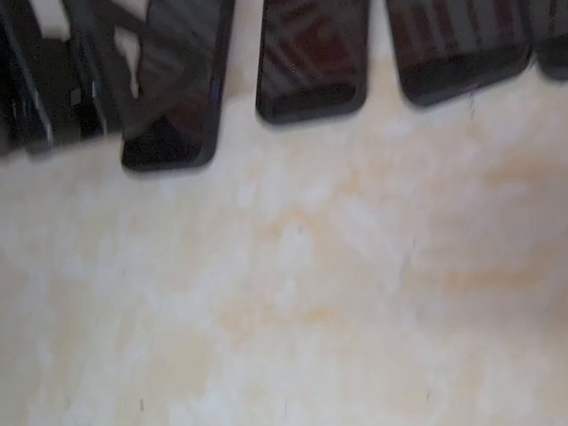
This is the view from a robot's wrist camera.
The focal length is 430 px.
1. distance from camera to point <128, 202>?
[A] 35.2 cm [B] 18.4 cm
A
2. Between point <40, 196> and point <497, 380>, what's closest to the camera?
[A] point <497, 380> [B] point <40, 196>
A
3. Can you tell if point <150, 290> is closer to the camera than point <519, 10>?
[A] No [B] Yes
A
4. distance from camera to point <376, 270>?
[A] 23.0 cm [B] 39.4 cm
A
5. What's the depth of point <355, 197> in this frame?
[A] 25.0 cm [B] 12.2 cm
A
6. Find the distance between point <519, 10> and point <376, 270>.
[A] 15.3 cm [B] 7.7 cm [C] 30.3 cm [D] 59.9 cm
A
